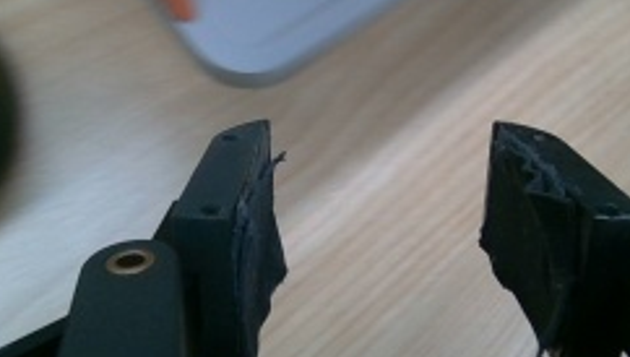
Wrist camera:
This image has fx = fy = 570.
Prompt: Looking at this photo, what's the depth of the point at (360, 115)? Use inches.
Response: Approx. 8.0 inches.

Prompt: The point at (19, 162) is less than 4 inches from camera, true? Return a boolean.
Response: False

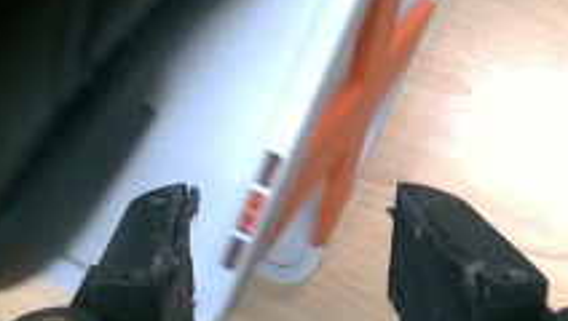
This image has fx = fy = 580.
Prompt: Looking at this photo, what's the depth of the point at (513, 86)? Use inches.
Response: Approx. 12.5 inches.

Prompt: The point at (100, 209) is less than 4.6 inches from camera, true? Return a boolean.
Response: False

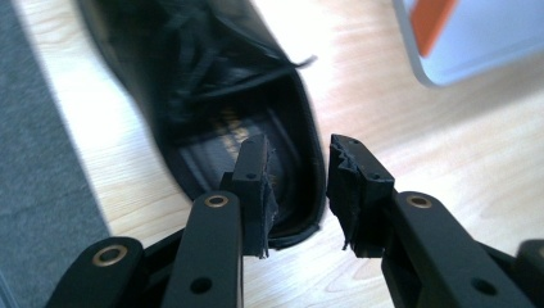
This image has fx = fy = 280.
Prompt: Looking at this photo, what's the depth of the point at (235, 108)? Use inches.
Response: Approx. 8.7 inches.

Prompt: The point at (154, 28) is less than 11 inches from camera, true? Return a boolean.
Response: True

